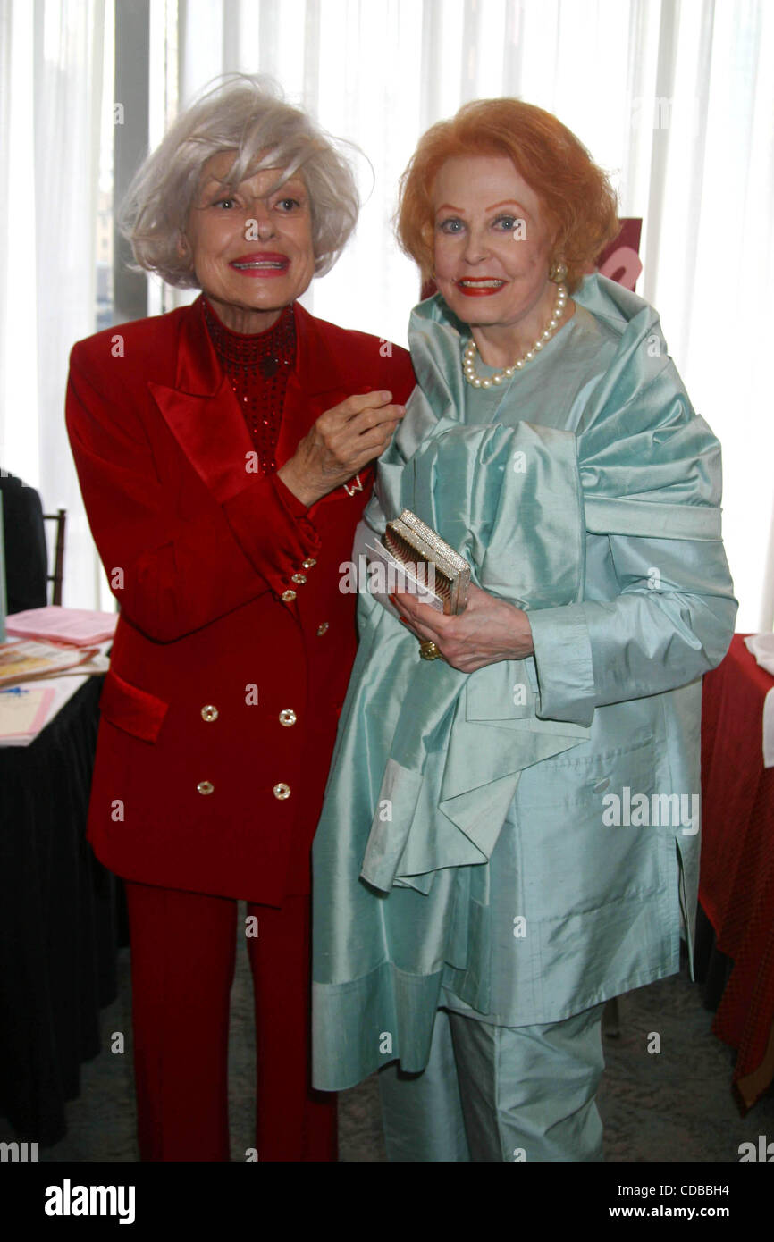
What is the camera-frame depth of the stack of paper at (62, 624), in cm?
252.1
